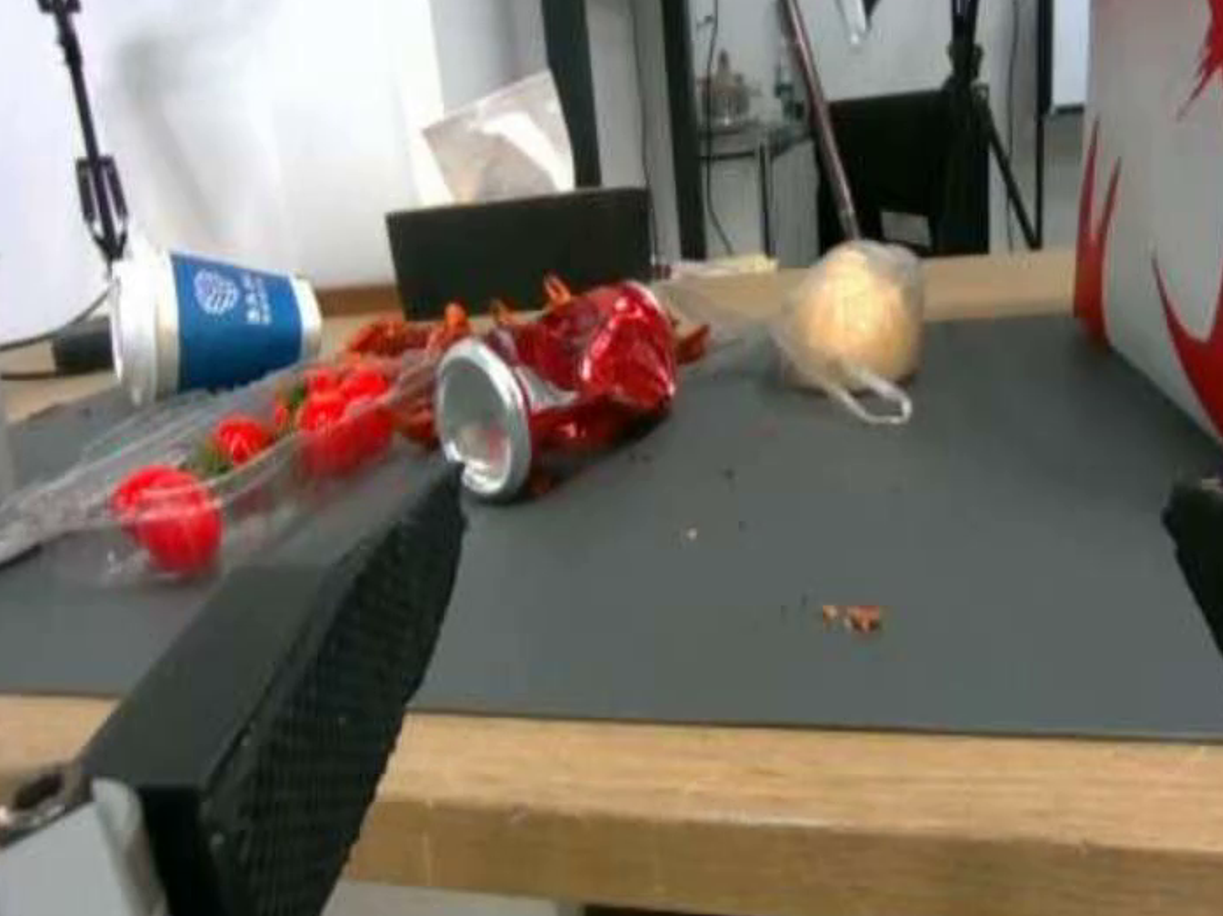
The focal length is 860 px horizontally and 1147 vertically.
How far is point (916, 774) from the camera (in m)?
0.205
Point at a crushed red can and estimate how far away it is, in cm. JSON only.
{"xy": [560, 383], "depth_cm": 39.6}
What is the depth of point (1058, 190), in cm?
251.1
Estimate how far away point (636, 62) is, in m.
1.276
